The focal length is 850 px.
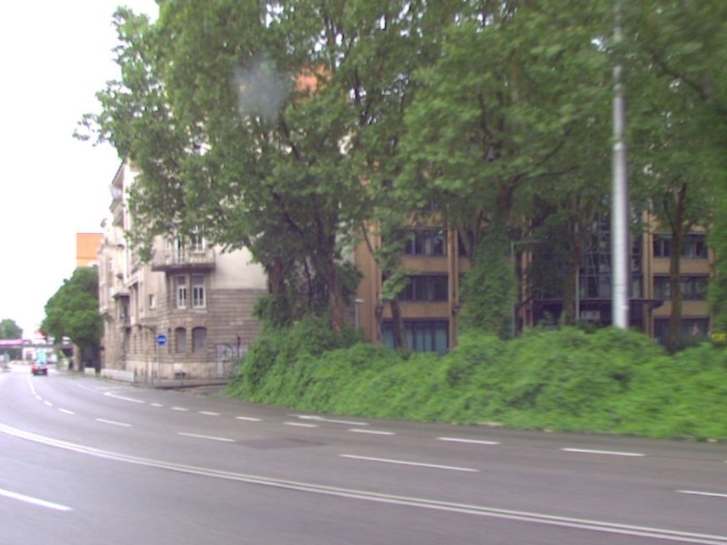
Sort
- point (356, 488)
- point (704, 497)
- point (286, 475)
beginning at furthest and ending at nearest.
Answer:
point (286, 475) → point (356, 488) → point (704, 497)

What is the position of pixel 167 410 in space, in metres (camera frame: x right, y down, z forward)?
(-7.20, 4.93, 30.37)

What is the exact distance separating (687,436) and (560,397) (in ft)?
11.3

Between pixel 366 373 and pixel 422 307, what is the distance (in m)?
33.6

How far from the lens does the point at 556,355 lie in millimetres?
21617

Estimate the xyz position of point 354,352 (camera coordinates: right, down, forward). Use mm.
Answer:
(-402, 3215, 35015)

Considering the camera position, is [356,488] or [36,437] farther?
[36,437]

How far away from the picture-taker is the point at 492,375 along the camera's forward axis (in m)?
23.4

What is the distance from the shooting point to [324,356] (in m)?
30.4

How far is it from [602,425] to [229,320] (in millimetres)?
40951

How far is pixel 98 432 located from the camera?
19860 mm

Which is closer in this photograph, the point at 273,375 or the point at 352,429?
the point at 352,429

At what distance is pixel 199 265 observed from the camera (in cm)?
5748

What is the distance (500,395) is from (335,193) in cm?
1003

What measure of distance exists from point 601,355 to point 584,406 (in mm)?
1559

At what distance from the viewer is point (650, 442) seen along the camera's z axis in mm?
18065

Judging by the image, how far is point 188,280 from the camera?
188 ft

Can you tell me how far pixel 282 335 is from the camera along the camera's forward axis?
4012 centimetres

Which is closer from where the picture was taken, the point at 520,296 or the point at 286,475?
the point at 286,475

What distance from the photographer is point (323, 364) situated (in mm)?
30170

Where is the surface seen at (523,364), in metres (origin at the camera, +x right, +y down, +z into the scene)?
(4.37, 2.46, 23.29)

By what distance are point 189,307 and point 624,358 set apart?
133ft

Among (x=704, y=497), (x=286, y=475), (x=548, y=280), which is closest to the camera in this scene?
(x=704, y=497)
